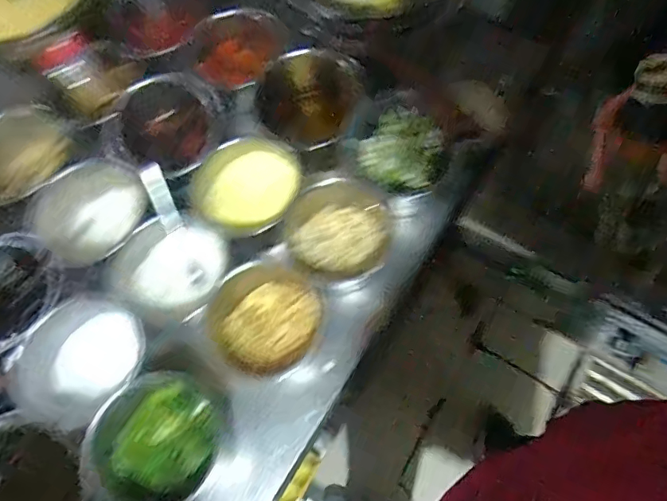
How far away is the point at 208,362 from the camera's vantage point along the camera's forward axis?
0.69 m

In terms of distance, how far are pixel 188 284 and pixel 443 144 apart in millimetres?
423

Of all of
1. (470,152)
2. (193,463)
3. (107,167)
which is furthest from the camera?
(107,167)

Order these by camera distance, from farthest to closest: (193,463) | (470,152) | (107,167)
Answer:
(107,167) > (470,152) > (193,463)

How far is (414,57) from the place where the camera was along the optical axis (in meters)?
0.70

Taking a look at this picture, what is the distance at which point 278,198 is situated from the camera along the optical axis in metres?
0.74

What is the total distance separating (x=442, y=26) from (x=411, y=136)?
157 mm

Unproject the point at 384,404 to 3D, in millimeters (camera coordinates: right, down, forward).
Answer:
(131, 380, 1227)

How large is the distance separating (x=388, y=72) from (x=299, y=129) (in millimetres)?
187

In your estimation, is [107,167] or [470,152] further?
[107,167]

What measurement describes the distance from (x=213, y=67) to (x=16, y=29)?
0.31 m

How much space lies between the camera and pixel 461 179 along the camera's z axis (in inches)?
28.23

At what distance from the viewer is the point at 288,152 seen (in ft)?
2.42

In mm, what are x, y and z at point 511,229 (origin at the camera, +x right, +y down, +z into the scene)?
(279, -33, 748)

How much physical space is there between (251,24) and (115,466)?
675mm

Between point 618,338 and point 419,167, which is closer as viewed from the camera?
point 419,167

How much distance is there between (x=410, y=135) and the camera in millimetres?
732

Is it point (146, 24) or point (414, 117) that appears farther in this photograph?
point (146, 24)

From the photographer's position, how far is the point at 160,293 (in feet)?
2.40

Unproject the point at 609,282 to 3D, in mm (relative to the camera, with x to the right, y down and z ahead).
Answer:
(433, 49, 739)

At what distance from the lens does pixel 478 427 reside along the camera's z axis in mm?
1199

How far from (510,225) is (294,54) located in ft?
1.40

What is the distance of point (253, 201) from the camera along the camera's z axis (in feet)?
2.45
